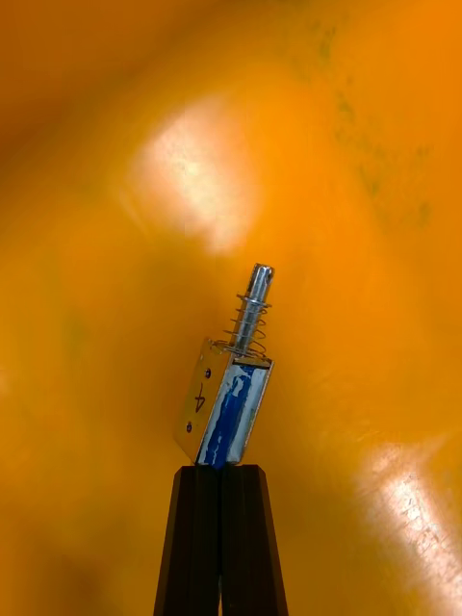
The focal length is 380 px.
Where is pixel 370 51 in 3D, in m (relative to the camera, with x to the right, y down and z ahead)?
(0.044, -0.073, 0.110)

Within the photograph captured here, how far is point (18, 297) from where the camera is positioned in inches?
4.37

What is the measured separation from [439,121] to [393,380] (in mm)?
82

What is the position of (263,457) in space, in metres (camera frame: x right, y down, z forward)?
(0.013, 0.051, 0.122)

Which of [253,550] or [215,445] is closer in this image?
[253,550]

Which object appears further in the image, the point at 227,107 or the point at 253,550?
the point at 227,107

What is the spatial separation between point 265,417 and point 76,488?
0.064 m

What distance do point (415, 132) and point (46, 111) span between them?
108 mm

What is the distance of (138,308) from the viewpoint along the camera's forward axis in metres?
0.114

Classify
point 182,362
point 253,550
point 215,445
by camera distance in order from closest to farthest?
point 253,550 → point 215,445 → point 182,362

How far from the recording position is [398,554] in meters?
0.129

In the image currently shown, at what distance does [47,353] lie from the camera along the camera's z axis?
114 millimetres

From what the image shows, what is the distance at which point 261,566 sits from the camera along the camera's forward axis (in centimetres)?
7.3

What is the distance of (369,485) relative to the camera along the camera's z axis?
0.125 meters

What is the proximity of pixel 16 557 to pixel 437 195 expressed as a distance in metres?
0.176

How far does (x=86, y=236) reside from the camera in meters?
0.110

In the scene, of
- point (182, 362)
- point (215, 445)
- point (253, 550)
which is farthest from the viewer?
point (182, 362)

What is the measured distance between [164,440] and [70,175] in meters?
0.085

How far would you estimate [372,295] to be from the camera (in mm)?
118

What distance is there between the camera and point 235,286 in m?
0.115

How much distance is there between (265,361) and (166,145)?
0.067 meters

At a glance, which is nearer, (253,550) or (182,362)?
(253,550)

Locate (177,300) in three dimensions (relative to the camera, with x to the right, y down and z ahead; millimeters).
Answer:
(-13, 1, 114)
